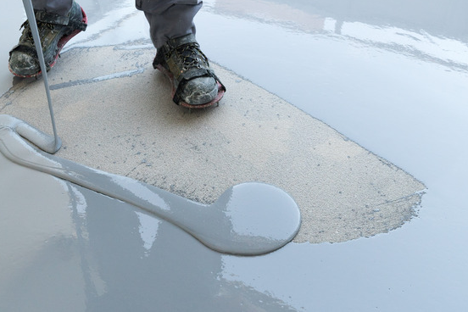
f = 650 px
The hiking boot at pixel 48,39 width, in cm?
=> approximately 13.5 centimeters
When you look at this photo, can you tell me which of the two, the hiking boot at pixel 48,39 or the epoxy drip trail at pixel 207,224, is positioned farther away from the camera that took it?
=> the hiking boot
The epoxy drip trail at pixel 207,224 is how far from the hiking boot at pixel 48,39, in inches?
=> approximately 32.2 inches
